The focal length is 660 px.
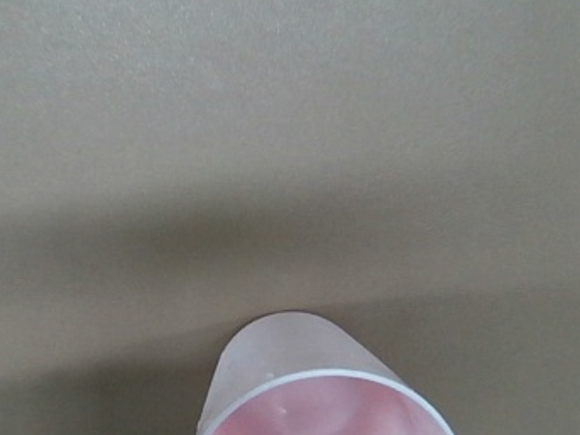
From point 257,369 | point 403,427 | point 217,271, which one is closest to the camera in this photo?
point 257,369

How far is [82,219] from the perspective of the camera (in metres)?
0.232

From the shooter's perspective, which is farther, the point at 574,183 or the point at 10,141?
the point at 574,183

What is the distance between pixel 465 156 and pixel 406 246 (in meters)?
0.038

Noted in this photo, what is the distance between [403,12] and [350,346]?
116mm

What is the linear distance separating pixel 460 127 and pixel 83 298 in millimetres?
151

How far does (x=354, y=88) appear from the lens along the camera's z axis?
0.237m

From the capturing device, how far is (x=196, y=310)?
0.244 meters

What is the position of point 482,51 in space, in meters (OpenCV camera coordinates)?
(0.066, -0.058, 0.241)

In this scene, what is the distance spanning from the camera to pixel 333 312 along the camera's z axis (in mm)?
252

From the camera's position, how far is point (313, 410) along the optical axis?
255 millimetres

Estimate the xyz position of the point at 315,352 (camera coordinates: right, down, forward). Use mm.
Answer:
(7, 40, 196)

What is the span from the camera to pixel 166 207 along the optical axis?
236mm

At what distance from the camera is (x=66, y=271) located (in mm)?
235

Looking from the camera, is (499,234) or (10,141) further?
(499,234)

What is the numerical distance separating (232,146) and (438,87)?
0.248ft

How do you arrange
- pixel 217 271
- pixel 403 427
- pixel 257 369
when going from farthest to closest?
pixel 217 271
pixel 403 427
pixel 257 369

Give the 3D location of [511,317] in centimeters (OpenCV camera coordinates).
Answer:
(8.3, 3.8, 26.1)

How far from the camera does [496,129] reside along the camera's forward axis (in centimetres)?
24.7

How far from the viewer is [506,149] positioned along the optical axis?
0.817 feet

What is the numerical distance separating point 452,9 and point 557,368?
14.2 cm

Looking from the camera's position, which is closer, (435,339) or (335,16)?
(335,16)

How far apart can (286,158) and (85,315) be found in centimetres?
9.5
